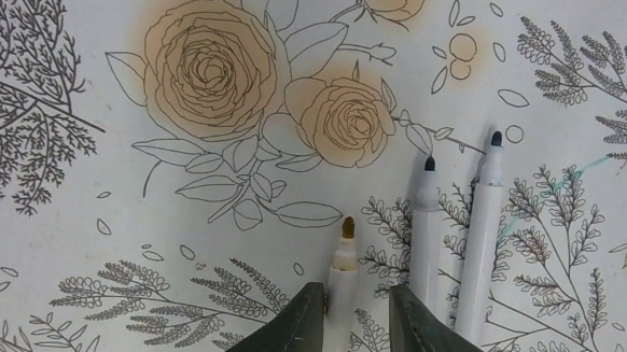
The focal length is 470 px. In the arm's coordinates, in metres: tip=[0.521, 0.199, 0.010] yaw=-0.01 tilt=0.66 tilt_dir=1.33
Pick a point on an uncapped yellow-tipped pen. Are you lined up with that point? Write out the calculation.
Uncapped yellow-tipped pen: pixel (339, 265)
Going straight down, the gripper lands at: (353, 288)
Gap right in the image ≈ -0.004 m
Gap up in the image ≈ 0.009 m
Image right, in the arm's axes = (cos(yaw), sin(yaw)) = (cos(-0.01), sin(-0.01)) = (1.000, -0.010)
Image up, in the arm's axes = (-sin(yaw), cos(yaw)) = (0.010, 1.000)
Move = gap right * image right + gap up * image up = -0.004 * (1.000, -0.010) + 0.009 * (0.010, 1.000) = (-0.004, 0.009) m
New position = tip + move = (0.521, 0.199) + (-0.004, 0.009) = (0.517, 0.208) m
Length of the move = sqrt((-0.004)^2 + 0.009^2) = 0.010 m
Lined up (within 0.02 m)? 0.010 < 0.02, so yes
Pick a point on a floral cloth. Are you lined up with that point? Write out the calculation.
Floral cloth: pixel (59, 243)
Going straight down, the gripper lands at: (353, 288)
Gap right in the image ≈ -0.087 m
Gap up in the image ≈ 0.020 m
Image right, in the arm's axes = (cos(yaw), sin(yaw)) = (cos(-0.01), sin(-0.01)) = (1.000, -0.010)
Image up, in the arm's axes = (-sin(yaw), cos(yaw)) = (0.010, 1.000)
Move = gap right * image right + gap up * image up = -0.087 * (1.000, -0.010) + 0.020 * (0.010, 1.000) = (-0.087, 0.021) m
New position = tip + move = (0.521, 0.199) + (-0.087, 0.021) = (0.434, 0.220) m
Length of the move = sqrt((-0.087)^2 + 0.021^2) = 0.089 m
Lined up (within 0.02 m)? 0.089 >= 0.02, so no
